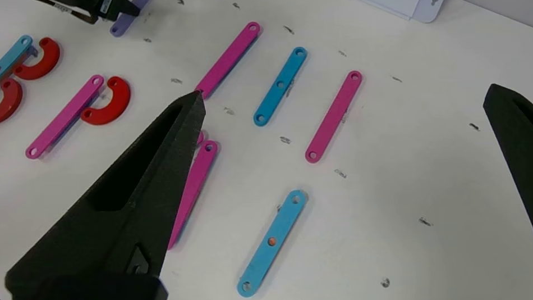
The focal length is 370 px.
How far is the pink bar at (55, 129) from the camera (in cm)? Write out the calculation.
Real span ≈ 13.0 cm
Edge pixels: (30, 158), (102, 77)
Span in the image = √((102 - 30)² + (158 - 77)²) = 108 px
Depth = focal length · real span / span in the image = 370 · 13.0 / 108 = 44.5 cm
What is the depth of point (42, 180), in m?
0.444
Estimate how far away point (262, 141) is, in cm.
44.0
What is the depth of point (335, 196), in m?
0.408
